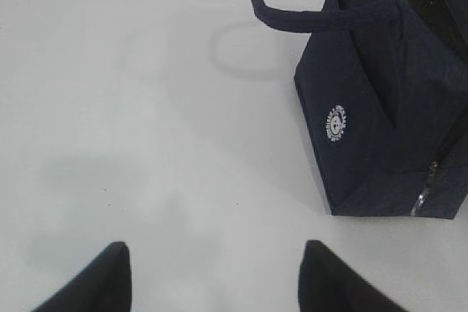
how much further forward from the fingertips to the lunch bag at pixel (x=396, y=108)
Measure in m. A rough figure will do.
0.21 meters

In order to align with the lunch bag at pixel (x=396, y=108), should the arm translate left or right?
right

